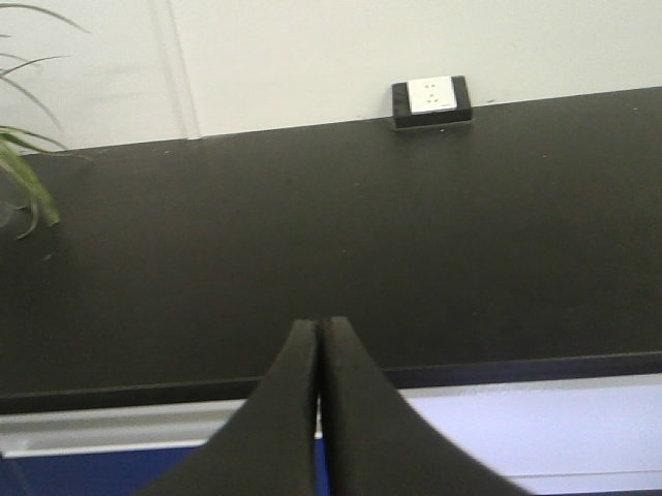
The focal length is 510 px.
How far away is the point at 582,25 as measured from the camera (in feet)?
3.21

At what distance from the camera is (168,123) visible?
1.10 metres

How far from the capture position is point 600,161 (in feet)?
2.44

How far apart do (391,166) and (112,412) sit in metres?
0.54

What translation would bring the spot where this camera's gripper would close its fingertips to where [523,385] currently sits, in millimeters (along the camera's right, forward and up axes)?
(171, 309, -104)

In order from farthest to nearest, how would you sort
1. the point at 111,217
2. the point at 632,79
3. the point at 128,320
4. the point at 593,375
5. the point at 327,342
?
the point at 632,79 → the point at 111,217 → the point at 128,320 → the point at 593,375 → the point at 327,342

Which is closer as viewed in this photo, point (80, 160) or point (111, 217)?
point (111, 217)

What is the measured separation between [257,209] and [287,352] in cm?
65.9

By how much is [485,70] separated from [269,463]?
1079 mm

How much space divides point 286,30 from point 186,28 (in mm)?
196

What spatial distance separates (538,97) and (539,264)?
63.1cm

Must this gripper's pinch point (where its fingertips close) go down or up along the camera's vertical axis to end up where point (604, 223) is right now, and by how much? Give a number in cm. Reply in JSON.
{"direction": "up", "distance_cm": 3.3}

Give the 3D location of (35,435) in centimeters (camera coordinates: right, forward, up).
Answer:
(-27.7, 50.0, -20.5)

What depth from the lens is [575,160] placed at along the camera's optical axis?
2.486 feet

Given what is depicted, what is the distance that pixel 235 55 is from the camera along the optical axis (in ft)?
3.38

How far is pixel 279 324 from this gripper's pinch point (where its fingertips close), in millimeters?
394

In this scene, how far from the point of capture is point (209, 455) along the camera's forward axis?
0.07 m

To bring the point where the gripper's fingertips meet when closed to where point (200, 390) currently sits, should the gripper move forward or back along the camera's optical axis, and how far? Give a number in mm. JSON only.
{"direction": "forward", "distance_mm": 331}

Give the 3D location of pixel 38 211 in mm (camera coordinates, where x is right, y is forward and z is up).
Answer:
(-461, 843, 24)

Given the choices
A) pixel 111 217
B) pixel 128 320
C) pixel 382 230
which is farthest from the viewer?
pixel 111 217

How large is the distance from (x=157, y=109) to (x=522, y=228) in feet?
2.62

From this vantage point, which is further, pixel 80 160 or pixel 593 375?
pixel 80 160

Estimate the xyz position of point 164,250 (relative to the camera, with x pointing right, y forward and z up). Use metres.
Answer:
(-0.203, 0.672, -0.032)

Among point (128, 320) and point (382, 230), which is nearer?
point (128, 320)

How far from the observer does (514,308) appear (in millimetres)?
482

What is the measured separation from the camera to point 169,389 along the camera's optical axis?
452 millimetres

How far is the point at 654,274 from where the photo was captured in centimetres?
50.1
